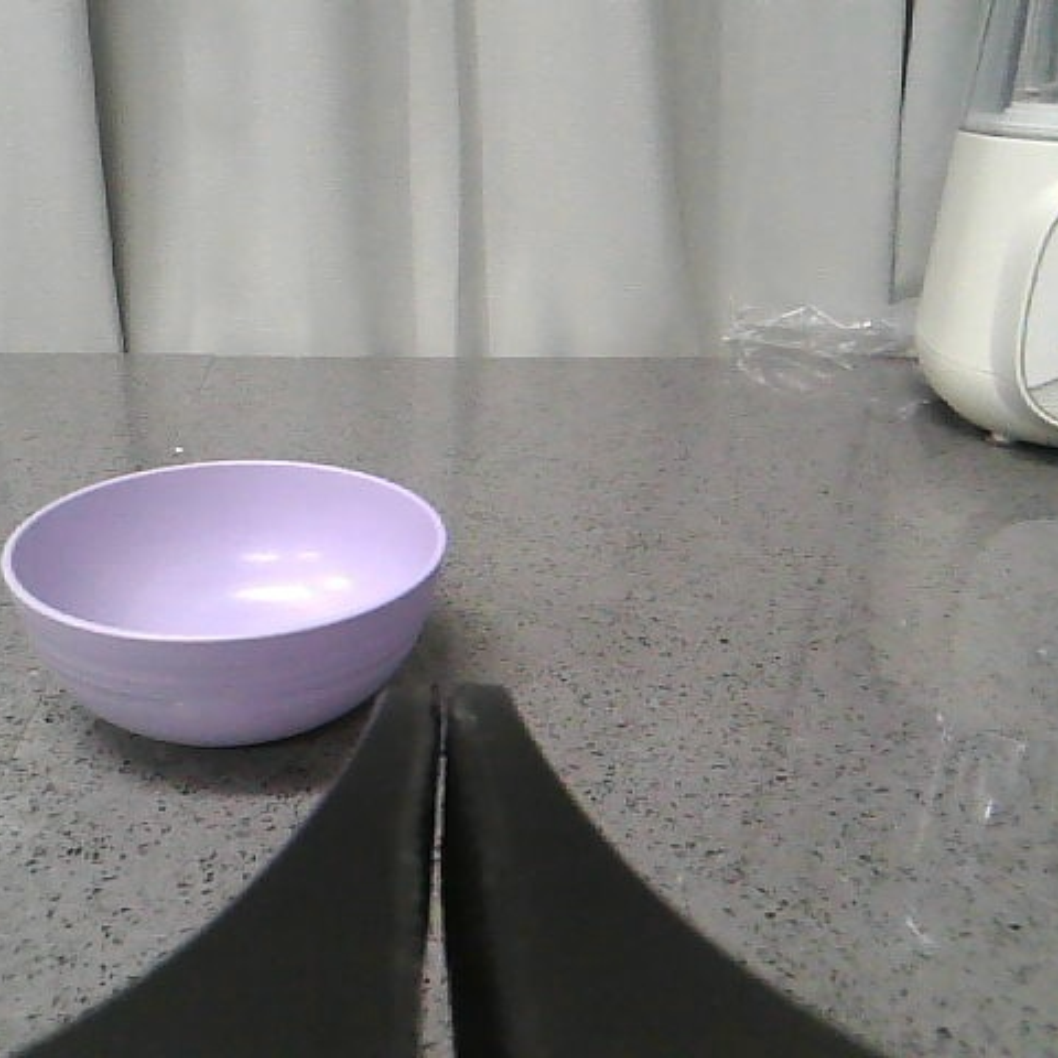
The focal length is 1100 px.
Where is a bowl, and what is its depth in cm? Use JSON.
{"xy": [223, 594], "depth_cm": 39.0}
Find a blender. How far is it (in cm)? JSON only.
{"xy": [1054, 245], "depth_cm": 55.0}
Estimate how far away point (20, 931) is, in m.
0.27
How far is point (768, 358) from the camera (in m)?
0.80
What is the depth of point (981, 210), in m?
0.60
